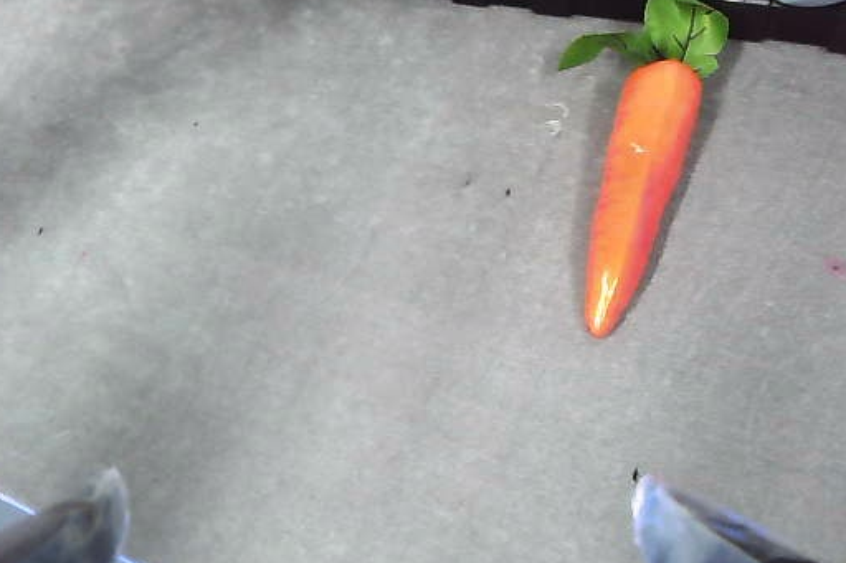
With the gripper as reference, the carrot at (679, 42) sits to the right.
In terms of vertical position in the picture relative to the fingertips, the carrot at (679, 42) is further up.
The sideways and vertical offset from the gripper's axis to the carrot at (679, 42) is 14.9 centimeters to the right and 8.3 centimeters up.
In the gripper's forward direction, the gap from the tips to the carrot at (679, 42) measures 29.4 centimeters.
